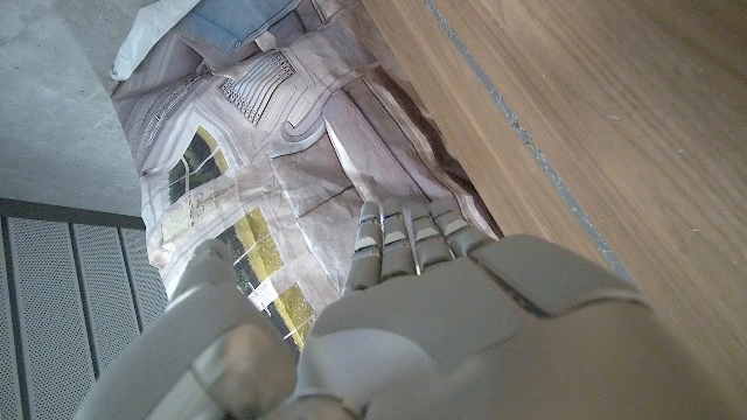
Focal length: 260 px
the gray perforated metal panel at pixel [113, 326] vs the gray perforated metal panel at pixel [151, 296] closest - the gray perforated metal panel at pixel [113, 326]
